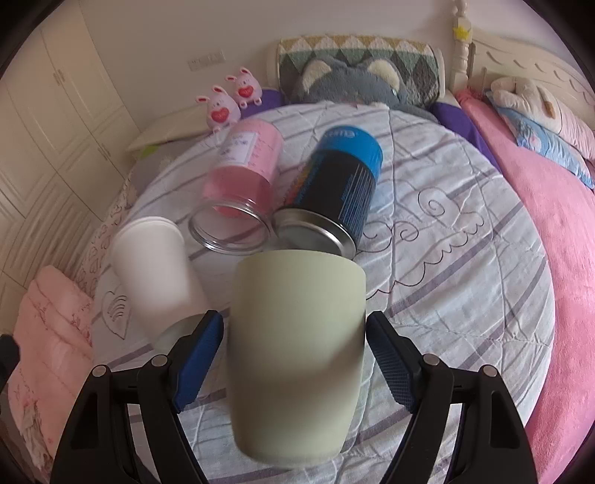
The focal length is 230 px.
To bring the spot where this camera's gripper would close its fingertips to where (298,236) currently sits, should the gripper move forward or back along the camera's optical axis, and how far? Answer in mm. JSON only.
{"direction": "forward", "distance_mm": 25}

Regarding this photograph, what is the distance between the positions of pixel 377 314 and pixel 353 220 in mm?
63

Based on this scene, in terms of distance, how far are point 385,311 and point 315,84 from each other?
0.837 meters

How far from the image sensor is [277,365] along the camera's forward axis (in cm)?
8.6

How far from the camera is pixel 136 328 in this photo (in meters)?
0.173

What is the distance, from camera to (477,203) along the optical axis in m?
0.179

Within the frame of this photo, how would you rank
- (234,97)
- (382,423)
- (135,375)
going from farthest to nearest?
(234,97) → (382,423) → (135,375)

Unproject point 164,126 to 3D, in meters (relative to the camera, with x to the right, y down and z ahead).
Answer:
(-0.825, -0.823, 1.132)

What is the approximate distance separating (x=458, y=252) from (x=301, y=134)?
9.51 inches

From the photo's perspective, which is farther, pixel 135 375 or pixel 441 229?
pixel 441 229

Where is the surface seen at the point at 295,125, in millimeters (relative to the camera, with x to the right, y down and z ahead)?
(4, -191, 300)

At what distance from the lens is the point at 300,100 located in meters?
0.728

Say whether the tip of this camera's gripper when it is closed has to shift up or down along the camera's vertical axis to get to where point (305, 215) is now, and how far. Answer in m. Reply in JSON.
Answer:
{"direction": "up", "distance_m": 0.061}

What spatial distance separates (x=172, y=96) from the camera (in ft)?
3.691

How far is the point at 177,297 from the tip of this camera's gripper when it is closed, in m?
0.075

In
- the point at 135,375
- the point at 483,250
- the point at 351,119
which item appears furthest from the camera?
the point at 351,119

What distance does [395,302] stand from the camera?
152mm

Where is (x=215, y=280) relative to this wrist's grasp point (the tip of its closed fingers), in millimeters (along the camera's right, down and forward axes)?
(-68, -15, 58)

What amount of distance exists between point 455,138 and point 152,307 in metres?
0.404

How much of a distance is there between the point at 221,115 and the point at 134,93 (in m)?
1.372

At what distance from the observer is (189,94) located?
3.632 ft

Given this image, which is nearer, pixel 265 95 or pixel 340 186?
pixel 340 186

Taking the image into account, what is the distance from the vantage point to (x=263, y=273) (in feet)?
0.324

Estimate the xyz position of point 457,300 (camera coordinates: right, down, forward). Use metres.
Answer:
(0.124, 0.034, 0.139)

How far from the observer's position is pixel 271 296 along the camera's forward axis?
0.311 ft

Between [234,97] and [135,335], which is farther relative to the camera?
[234,97]

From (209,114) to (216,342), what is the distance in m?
0.721
